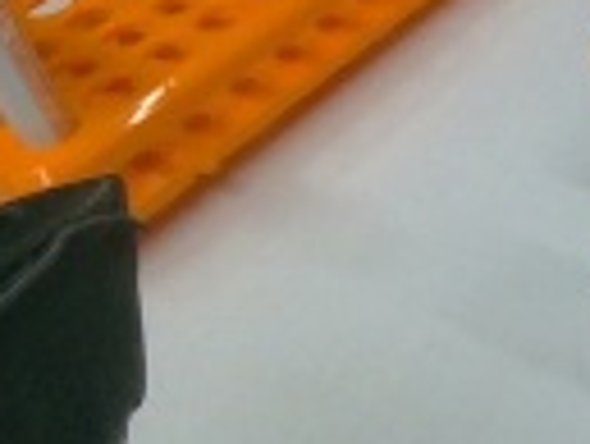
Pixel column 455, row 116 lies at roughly 349mm from the camera.
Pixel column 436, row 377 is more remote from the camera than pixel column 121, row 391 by 183mm.
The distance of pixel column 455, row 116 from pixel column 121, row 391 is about 275mm.
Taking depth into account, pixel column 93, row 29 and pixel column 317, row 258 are 115mm apart.
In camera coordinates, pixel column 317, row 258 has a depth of 316mm.
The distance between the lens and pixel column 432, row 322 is 285mm.
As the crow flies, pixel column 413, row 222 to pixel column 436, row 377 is 61mm.
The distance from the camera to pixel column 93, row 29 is 357mm.
